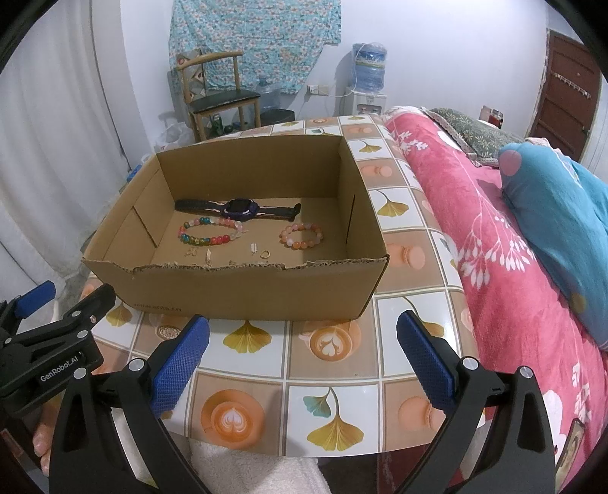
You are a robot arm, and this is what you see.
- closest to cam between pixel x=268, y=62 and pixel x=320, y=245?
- Pixel x=320, y=245.
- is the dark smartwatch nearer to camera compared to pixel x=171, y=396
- No.
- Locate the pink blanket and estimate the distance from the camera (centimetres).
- x=494, y=228, 29.2 cm
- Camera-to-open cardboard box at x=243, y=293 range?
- Around 19.5 cm.
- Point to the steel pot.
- The camera can't see the steel pot from here.
